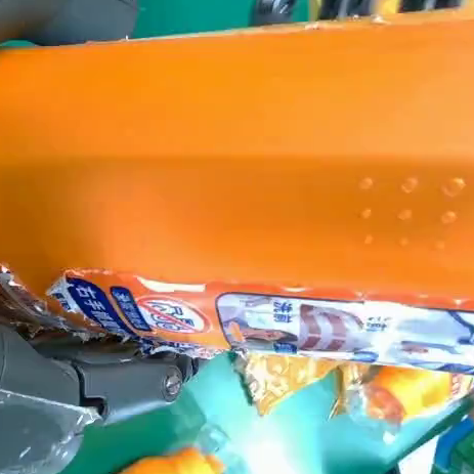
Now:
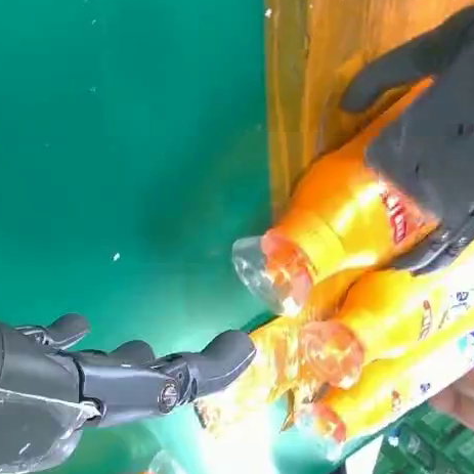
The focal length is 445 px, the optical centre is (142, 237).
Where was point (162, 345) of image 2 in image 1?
hidden
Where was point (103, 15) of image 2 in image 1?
out of view
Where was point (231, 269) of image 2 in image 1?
hidden
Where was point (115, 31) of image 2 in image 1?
out of view
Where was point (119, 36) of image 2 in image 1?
out of view
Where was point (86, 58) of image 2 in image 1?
out of view
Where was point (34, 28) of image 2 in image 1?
out of view
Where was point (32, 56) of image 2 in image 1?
out of view
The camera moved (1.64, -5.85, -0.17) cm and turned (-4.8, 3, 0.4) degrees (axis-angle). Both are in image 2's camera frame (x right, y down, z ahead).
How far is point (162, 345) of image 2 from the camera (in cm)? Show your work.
In image 1: hidden, so can't triangulate
Depth ~ 34.2 cm
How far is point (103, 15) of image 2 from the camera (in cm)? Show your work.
In image 1: out of view, so can't triangulate
Depth ~ 20.4 cm
